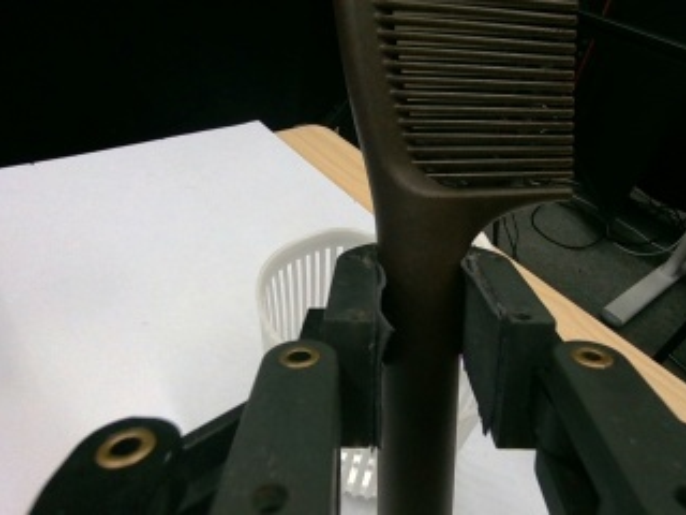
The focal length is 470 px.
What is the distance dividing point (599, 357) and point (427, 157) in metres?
0.04

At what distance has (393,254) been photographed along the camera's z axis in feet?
0.30

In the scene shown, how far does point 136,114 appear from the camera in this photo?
81.5 centimetres

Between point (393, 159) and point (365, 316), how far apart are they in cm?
3.1

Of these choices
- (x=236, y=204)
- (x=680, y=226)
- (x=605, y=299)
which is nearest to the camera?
(x=236, y=204)

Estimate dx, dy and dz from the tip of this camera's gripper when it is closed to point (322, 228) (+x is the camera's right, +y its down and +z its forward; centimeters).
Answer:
(-3.6, -3.4, 33.2)

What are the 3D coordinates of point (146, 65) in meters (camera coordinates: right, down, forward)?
(-0.318, -0.314, 0.785)

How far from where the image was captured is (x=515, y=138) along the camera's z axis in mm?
87

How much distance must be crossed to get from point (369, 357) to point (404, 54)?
5.3cm

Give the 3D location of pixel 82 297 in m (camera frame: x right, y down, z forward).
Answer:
(-0.190, 0.029, 0.356)

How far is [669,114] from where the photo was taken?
1.25 m

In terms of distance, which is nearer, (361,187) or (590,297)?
(361,187)

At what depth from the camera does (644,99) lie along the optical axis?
1.33 meters

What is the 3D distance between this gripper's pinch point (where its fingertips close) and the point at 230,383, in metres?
0.23

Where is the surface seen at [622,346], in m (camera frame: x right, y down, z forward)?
(0.243, 0.078, 0.385)

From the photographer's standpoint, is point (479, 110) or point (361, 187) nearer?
point (479, 110)

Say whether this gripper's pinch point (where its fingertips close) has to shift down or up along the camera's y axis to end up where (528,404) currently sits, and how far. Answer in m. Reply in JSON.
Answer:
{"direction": "down", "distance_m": 0.017}

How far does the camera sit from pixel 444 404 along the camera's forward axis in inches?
3.66

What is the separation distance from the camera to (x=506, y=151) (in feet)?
0.28

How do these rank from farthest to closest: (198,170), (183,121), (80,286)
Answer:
(183,121)
(198,170)
(80,286)

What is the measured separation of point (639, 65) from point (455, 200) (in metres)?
1.64

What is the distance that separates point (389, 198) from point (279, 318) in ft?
0.67

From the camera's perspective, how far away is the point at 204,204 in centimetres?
45.3

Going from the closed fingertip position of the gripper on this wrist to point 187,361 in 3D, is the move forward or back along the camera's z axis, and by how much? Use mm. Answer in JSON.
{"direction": "forward", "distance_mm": 208}

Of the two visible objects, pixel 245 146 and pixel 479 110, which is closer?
pixel 479 110

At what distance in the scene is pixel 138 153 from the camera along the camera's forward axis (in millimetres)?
509

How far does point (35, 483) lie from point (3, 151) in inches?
24.68
